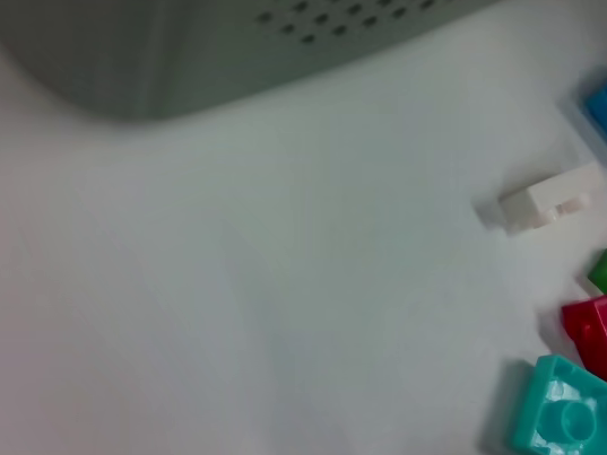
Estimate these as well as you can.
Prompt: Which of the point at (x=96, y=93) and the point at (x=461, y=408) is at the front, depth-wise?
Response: point at (x=96, y=93)

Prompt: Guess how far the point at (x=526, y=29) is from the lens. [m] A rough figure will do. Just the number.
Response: 0.27

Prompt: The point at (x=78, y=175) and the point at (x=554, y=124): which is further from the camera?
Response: point at (x=554, y=124)

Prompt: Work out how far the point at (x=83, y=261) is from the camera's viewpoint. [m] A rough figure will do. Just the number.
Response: 0.19

